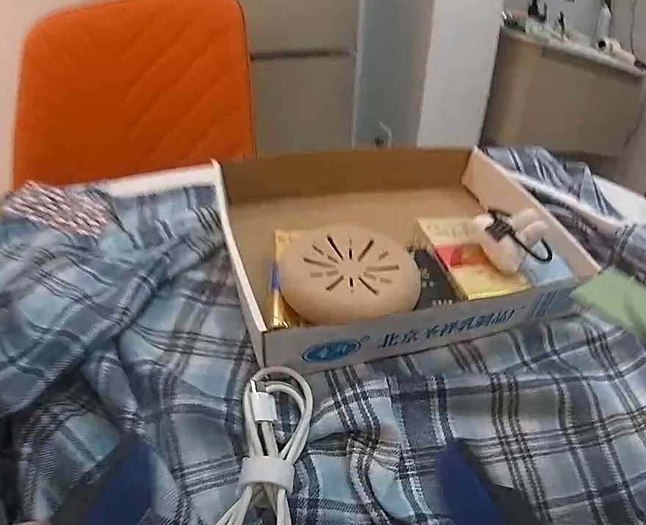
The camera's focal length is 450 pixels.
Which lies at a shorter distance from the camera: the spot at pixel (42, 200) or the spot at pixel (386, 87)?
A) the spot at pixel (42, 200)
B) the spot at pixel (386, 87)
Answer:
A)
Need the camera-distance difference: the spot at pixel (385, 191) minus the spot at pixel (445, 374).
A) 10.8 inches
B) 6.6 inches
Answer:
B)
Tell me the distance between the spot at pixel (382, 408) and the spot at pixel (386, 87).
A) 22.5 inches
B) 35.2 inches
C) 85.8 inches
D) 54.9 inches
Answer:
D)
So how far away from us is the spot at pixel (101, 48) in this picture?
A) 35.4 inches
B) 20.3 inches
C) 11.6 inches
Answer:
B)
The spot at pixel (42, 200) from the spot at pixel (101, 48), distance?
A) 4.1 inches
B) 7.2 inches
C) 12.6 inches
Answer:
C)
Give me the range from the camera to the spot at pixel (28, 352).
A) 3.3 inches
B) 7.2 inches
C) 4.9 inches
Answer:
B)
